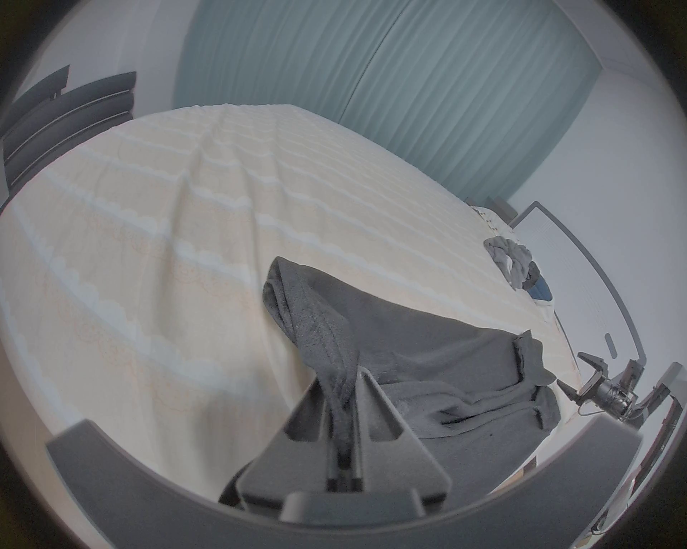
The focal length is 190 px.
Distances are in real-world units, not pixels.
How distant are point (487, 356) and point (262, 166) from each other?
16.33 inches

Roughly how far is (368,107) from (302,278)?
1566 millimetres

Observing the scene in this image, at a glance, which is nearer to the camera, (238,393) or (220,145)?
(238,393)

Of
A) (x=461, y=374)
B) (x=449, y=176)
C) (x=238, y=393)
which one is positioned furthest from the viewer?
(x=449, y=176)

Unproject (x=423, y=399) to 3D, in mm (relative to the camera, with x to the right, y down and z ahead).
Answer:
(61, 95, 118)

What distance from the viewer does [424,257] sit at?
0.290m

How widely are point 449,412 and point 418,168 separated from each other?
1687mm

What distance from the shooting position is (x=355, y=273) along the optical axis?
0.633 ft

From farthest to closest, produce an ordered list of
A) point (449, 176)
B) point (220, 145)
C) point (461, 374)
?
point (449, 176), point (220, 145), point (461, 374)

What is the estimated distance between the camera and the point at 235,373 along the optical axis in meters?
0.091

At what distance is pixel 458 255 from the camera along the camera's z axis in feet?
1.248

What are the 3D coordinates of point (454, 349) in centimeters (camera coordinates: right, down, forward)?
(11.8, 7.9, 17.0)

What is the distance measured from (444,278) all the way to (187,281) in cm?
32.5

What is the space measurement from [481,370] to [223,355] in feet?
0.860

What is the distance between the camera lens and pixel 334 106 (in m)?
1.082

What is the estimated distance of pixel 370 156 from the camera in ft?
2.006

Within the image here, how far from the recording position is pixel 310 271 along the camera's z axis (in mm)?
143

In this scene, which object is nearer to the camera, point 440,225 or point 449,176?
point 440,225

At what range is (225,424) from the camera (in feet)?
0.234

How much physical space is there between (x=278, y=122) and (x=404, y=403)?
70.7cm

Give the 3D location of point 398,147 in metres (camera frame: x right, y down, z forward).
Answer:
(0.440, -1.011, 1.263)

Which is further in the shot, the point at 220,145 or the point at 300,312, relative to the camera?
the point at 220,145

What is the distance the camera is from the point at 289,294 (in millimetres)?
114
